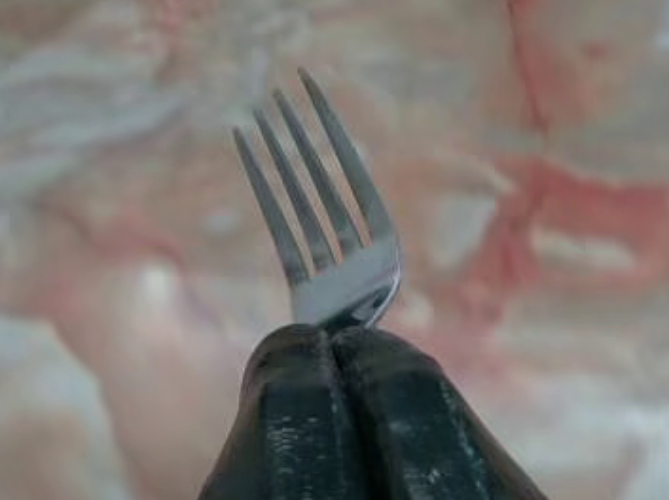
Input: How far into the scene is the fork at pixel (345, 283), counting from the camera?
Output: About 6.9 in
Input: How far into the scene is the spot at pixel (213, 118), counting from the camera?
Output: About 11.1 in
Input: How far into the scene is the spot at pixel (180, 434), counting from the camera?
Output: About 6.3 in
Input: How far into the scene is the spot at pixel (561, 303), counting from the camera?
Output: About 7.2 in
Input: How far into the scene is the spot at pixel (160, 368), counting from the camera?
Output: About 6.9 in
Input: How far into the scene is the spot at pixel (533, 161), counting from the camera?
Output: About 9.2 in
